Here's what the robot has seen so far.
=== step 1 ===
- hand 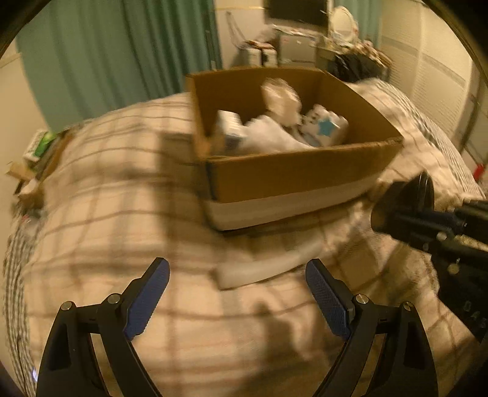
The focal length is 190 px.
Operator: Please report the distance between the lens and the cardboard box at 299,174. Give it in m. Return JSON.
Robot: {"value_m": 0.129}
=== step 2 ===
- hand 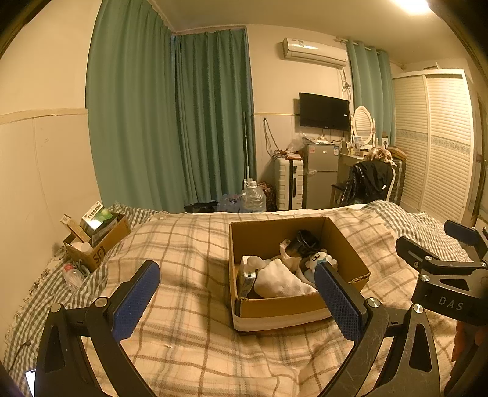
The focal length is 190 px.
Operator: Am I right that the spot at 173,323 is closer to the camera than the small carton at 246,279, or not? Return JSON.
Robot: {"value": true}
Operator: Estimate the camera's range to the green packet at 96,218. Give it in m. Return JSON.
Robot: {"value_m": 0.468}
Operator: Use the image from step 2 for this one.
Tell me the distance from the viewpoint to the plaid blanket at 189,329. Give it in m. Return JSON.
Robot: {"value_m": 0.220}
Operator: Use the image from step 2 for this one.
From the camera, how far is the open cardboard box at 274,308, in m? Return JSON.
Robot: {"value_m": 0.219}
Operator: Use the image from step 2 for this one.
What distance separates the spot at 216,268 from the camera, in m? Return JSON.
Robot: {"value_m": 0.377}
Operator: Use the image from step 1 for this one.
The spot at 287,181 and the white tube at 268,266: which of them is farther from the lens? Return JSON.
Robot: {"value": "white tube at 268,266"}
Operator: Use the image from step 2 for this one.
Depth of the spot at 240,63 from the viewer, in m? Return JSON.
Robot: {"value_m": 1.857}
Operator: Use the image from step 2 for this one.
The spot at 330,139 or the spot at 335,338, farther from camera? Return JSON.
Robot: {"value": "spot at 330,139"}
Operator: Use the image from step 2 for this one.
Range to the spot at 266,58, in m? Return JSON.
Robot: {"value_m": 1.798}
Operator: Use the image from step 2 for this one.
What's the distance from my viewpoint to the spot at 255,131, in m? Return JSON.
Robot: {"value_m": 2.179}
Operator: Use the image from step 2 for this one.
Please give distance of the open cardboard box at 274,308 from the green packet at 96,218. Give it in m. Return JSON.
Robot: {"value_m": 0.559}
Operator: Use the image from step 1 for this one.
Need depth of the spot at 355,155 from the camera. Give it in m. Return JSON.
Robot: {"value_m": 0.126}
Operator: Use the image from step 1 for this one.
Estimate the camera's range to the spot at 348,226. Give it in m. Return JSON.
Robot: {"value_m": 0.207}
